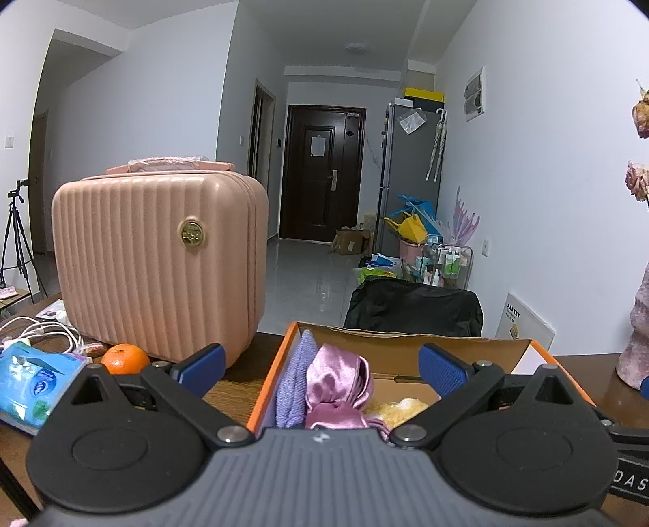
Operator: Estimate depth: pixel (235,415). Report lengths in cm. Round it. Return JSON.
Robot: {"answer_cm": 28}
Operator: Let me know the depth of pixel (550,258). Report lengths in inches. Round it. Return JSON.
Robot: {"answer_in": 37}
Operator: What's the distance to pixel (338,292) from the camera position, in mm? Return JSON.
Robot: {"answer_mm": 2820}
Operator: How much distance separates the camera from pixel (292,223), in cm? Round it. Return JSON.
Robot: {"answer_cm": 469}
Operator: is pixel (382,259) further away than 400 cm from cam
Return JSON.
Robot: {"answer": false}
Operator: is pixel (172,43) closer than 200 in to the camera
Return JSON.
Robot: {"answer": true}
